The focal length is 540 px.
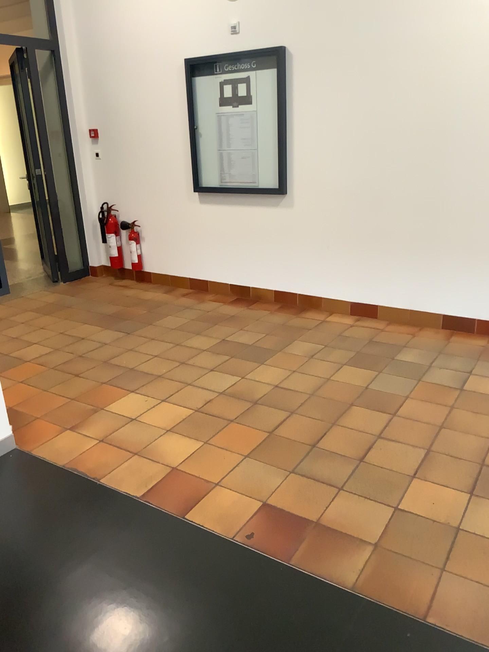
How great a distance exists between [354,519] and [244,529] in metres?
0.45

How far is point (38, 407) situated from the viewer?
3186 mm

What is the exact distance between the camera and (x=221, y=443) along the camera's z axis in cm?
279

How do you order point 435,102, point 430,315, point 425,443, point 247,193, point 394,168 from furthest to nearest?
1. point 247,193
2. point 430,315
3. point 394,168
4. point 435,102
5. point 425,443

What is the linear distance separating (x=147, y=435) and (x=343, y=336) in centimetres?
185

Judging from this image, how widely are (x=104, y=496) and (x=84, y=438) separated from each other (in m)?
0.54

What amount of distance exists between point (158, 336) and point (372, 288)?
1.79 m

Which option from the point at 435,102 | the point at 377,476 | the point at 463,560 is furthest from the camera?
the point at 435,102

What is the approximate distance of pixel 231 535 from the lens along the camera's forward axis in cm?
214

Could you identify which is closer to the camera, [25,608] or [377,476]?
[25,608]

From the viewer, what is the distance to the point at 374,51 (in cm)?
389

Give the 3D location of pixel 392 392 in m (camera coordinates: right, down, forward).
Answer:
(0.89, 0.44, 3.25)

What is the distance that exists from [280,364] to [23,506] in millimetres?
1885

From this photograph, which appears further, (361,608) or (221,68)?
(221,68)

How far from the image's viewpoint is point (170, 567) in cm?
198

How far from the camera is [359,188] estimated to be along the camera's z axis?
14.0ft

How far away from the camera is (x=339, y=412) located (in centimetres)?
304

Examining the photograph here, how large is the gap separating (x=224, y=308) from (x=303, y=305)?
0.70 metres

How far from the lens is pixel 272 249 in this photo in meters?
4.87

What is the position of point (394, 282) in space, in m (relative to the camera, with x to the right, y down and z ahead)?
(1.22, -0.29, 4.36)

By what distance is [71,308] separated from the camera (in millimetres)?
4906

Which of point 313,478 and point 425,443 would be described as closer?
point 313,478

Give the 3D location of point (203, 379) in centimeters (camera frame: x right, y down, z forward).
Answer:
(-26, 39, 351)
